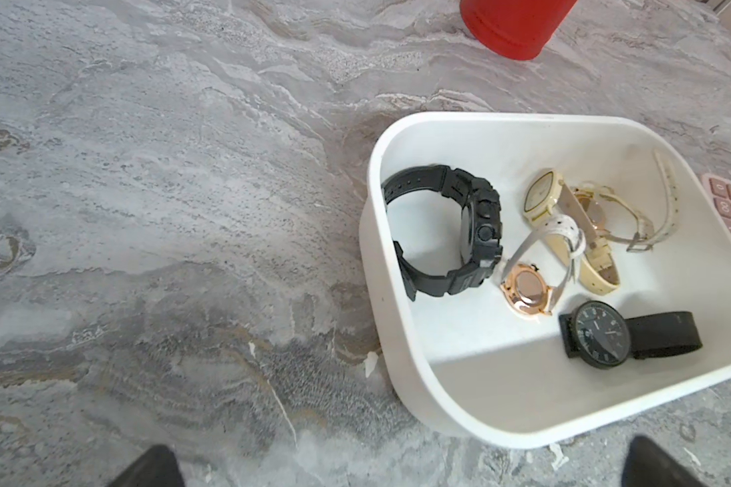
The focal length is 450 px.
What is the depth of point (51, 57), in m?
0.26
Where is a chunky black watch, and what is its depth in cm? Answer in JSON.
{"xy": [441, 178], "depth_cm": 28.2}
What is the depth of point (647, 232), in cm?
29.5
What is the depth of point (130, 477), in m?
0.08
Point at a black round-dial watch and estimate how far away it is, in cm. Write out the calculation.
Position in the image: (606, 337)
Edges: (563, 341), (692, 316)
Span in the image = sqrt((692 - 563)**2 + (341 - 316)**2) = 131 px
Actual span ~ 8.3 cm
Distance = focal length * actual span / span in the image = 450 * 8.3 / 131 = 28.5 cm
